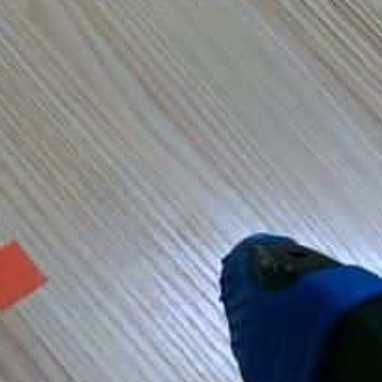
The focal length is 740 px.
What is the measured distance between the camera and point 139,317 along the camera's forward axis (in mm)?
261

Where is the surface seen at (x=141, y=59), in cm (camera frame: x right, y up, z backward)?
(-2.0, 5.2, -29.3)

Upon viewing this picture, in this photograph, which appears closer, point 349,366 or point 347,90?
point 349,366

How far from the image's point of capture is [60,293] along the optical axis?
0.255m

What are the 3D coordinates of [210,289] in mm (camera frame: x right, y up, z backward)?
(7, -37, -272)

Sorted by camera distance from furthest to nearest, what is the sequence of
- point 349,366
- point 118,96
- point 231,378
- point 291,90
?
point 291,90 > point 118,96 > point 231,378 > point 349,366

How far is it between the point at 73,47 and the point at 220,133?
0.066 m

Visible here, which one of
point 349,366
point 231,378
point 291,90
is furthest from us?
point 291,90

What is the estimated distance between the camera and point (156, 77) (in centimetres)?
29.3

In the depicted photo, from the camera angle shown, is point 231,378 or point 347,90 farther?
point 347,90

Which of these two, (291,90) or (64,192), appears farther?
(291,90)

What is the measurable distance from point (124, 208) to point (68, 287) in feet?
0.120

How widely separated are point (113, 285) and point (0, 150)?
64 millimetres

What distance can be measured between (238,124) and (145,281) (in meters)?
0.075

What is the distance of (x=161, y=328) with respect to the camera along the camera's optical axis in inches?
10.33

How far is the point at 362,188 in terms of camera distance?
30.5 centimetres

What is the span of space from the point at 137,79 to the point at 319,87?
7.7 centimetres

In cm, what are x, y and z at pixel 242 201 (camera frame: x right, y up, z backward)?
(1.9, -0.4, -28.7)

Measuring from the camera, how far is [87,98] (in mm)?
281

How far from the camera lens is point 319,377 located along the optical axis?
10.6 centimetres

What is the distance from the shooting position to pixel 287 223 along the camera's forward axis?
0.952 ft

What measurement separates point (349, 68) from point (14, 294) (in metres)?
0.169

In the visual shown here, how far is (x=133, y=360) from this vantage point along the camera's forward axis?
0.256m
